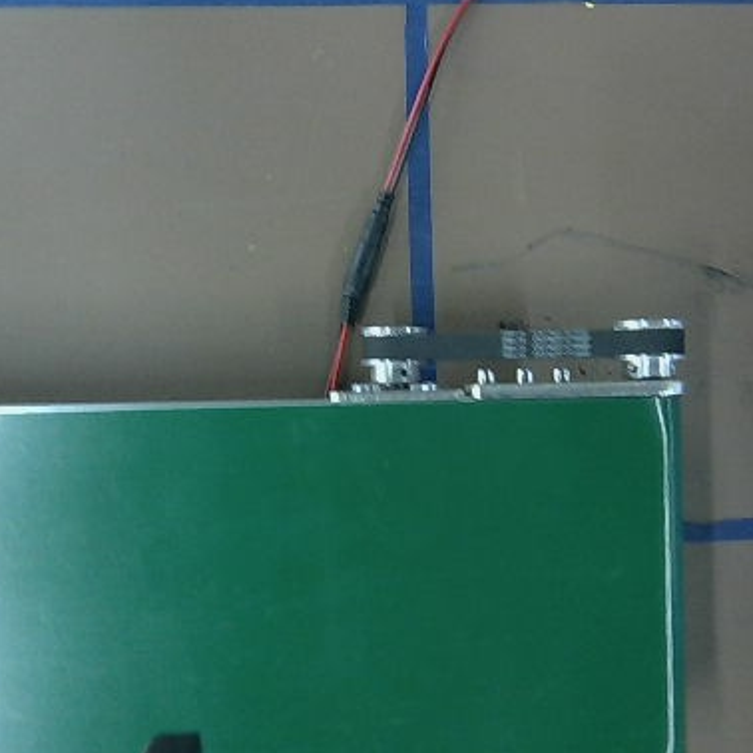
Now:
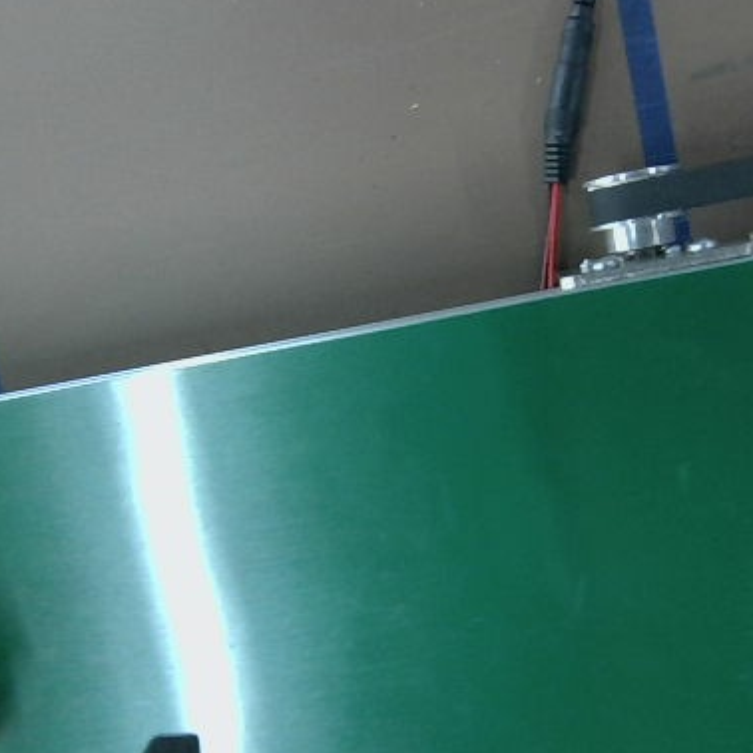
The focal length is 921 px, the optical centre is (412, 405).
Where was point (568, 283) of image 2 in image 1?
[335, 397]
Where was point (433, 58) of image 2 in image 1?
[271, 217]
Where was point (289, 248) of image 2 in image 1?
[136, 333]
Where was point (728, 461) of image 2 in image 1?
[423, 537]
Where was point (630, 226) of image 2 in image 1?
[388, 364]
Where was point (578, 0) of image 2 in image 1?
[380, 200]
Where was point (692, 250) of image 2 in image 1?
[423, 389]
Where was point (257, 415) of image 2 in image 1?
[90, 454]
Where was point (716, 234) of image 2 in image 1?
[445, 381]
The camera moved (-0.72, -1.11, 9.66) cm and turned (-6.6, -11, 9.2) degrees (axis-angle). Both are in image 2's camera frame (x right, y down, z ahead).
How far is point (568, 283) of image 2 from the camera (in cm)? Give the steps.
Match in image 1: (335, 397)
Lens distortion: small
With the camera's turn undone = (335, 397) rotated by (6.6, 11, -9.2) degrees = (503, 289)
Disparity in x = 503 - 568 = -65 px
Pixels from centre = 503 - 412 = 91 px
Depth = (focal length * move right - pixels from centre * move ahead) / disparity = (921 * (-0.72) - 91 * 9.66) / (-65) = (-663.12 - 879.06) / (-65) = -1542.18 / (-65) = 23.7 cm
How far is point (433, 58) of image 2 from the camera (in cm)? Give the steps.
Match in image 1: (271, 217)
Lens distortion: small
With the camera's turn undone = (271, 217) rotated by (6.6, 11, -9.2) degrees = (410, 118)
Disparity in y = 118 - 58 = 60 px
Pixels from centre = 118 - 405 = -287 px
Depth = (focal length * move down - pixels from centre * move ahead) / disparity = (921 * (-1.11) - (-287) * 9.66) / 60 = (-1022.31 - (-2772.42)) / 60 = 1750.11 / 60 = 29.2 cm
